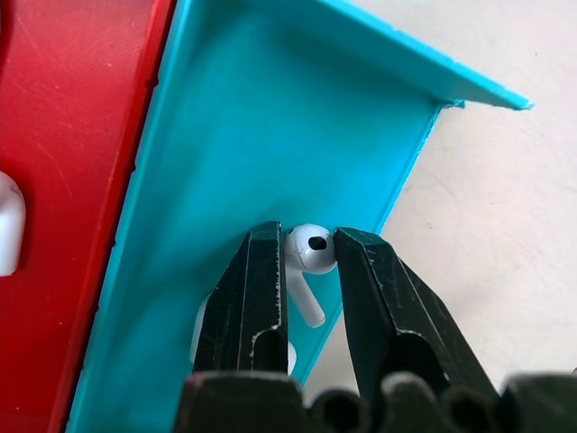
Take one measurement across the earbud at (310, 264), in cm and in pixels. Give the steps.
True span: about 3.2 cm
Endpoints: (308, 223), (314, 327)
Span in the image = sqrt((314 - 308)^2 + (327 - 223)^2) = 104 px
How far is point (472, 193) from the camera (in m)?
0.119
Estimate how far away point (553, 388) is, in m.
0.047
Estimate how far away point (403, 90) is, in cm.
10.1
